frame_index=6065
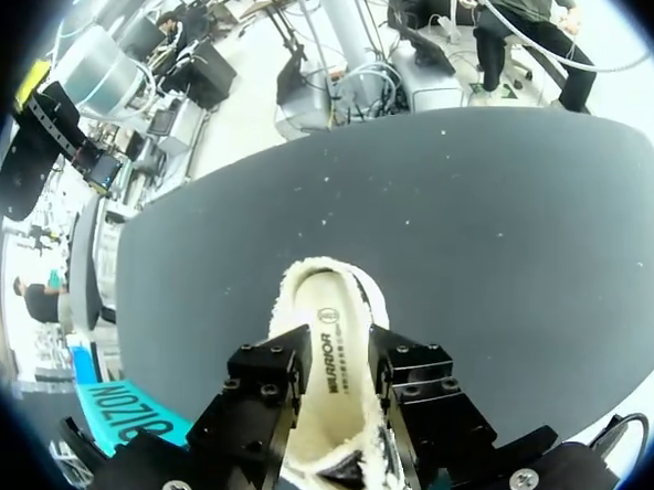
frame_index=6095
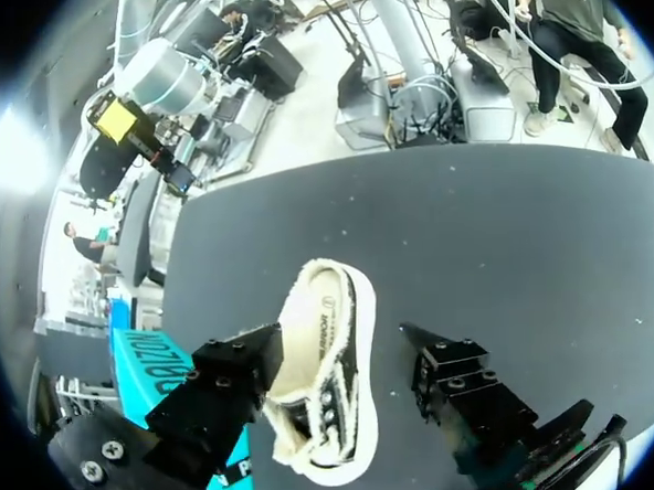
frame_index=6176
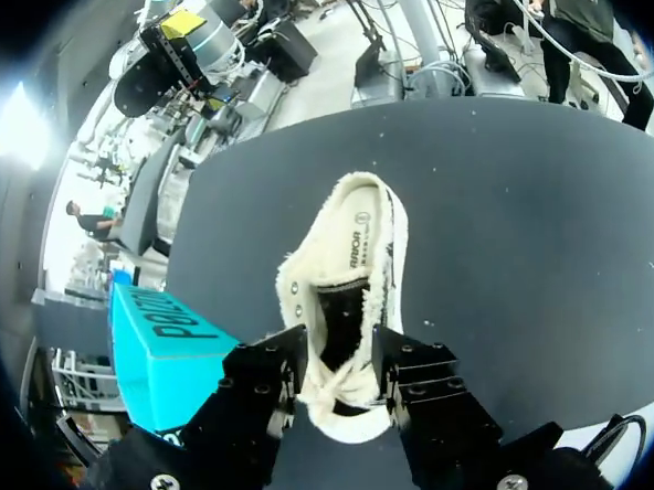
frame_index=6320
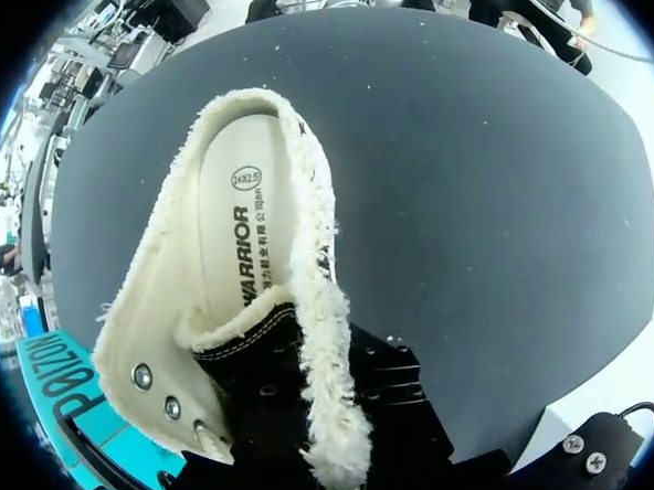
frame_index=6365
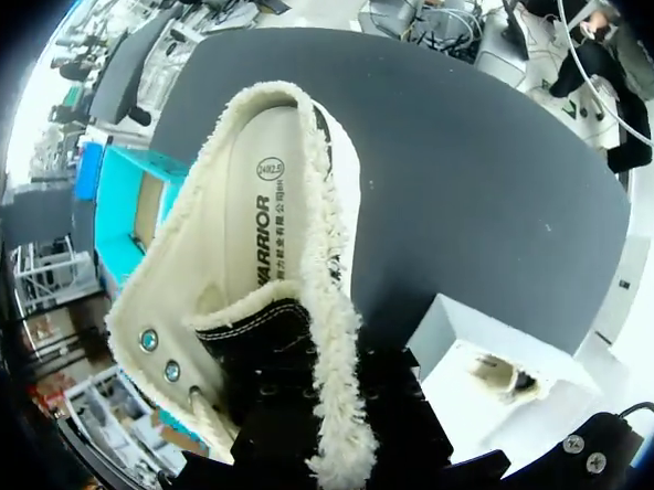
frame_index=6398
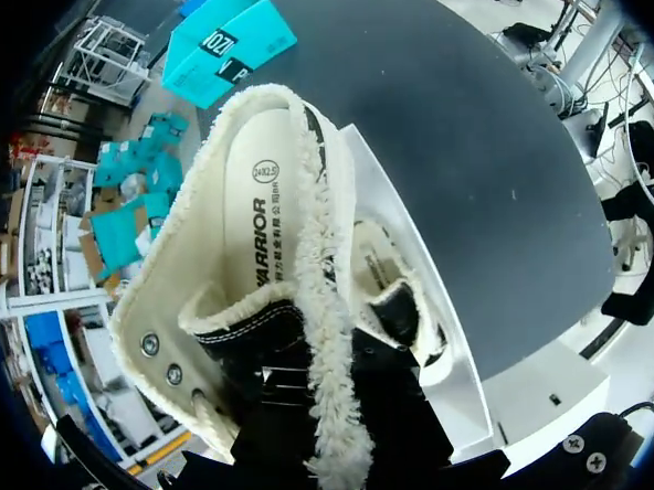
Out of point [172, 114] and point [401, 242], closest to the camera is point [401, 242].
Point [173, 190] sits 1.392 m from the camera.
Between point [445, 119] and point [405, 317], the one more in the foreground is point [405, 317].
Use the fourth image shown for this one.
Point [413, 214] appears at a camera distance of 0.123 m.
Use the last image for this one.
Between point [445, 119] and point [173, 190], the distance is 1.707 m.
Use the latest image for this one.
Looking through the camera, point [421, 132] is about 0.308 m away.
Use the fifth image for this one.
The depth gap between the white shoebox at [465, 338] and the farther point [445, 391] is 0.129 m.
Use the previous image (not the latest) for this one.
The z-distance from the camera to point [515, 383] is 0.211 m.
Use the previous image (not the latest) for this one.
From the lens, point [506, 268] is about 0.279 m away.
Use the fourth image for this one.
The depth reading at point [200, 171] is 0.101 m.
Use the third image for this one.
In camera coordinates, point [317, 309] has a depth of 0.185 m.
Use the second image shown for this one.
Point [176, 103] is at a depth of 0.300 m.
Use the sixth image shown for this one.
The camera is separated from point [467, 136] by 0.283 m.
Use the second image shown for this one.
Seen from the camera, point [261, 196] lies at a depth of 0.377 m.
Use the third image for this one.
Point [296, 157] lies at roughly 0.344 m from the camera.
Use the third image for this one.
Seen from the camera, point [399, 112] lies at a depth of 0.265 m.
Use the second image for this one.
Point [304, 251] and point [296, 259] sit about 0.016 m from each other.
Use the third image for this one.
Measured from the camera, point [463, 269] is 0.189 m away.
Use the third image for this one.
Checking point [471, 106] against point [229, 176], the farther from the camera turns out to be point [229, 176].
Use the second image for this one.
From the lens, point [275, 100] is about 1.883 m away.
